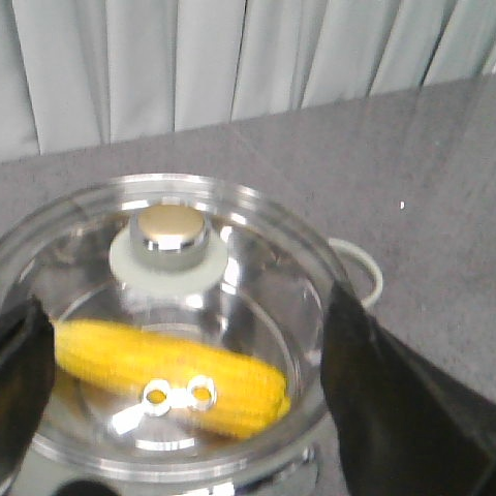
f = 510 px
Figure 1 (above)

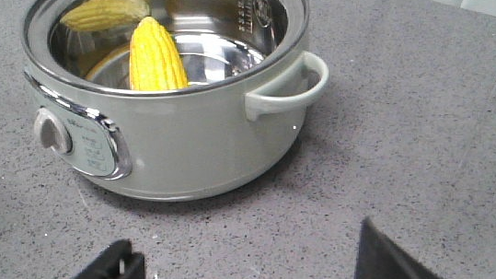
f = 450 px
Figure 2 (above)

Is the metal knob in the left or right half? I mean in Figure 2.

Left

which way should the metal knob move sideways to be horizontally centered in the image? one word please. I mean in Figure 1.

Right

